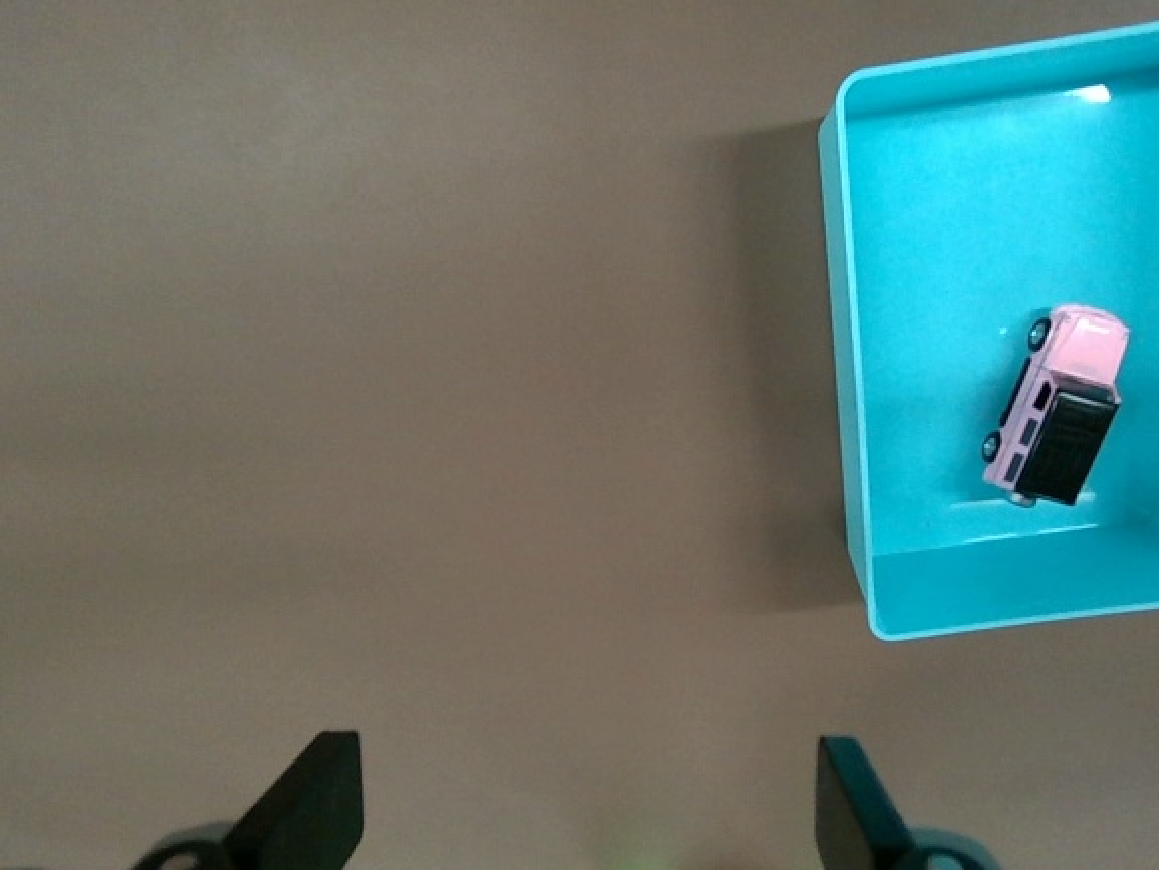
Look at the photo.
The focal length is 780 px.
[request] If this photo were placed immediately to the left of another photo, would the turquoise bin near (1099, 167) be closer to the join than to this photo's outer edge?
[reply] yes
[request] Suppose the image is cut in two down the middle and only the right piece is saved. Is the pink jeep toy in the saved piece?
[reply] yes
